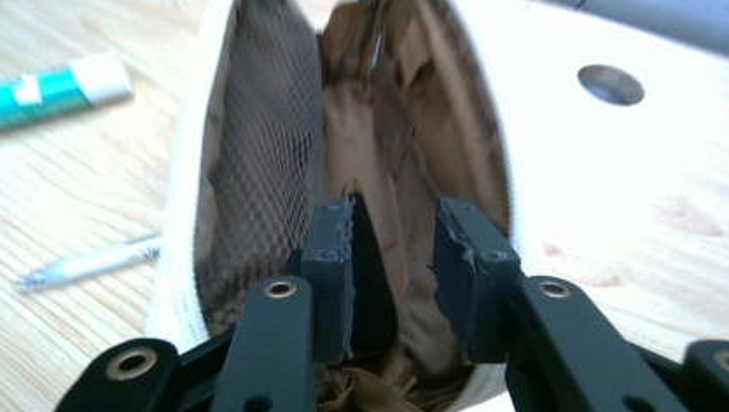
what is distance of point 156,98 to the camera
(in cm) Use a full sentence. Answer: Along the camera's viewing axis, point 156,98 is 26.2 cm out.
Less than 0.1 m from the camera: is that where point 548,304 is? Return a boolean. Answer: True
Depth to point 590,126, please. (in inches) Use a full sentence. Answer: The z-distance from the camera to point 590,126 is 10.4 in.
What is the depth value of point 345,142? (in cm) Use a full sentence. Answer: Point 345,142 has a depth from the camera of 23.6 cm.
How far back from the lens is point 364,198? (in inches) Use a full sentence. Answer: Point 364,198 sits 8.4 in from the camera.
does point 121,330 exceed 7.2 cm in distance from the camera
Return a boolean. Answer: True
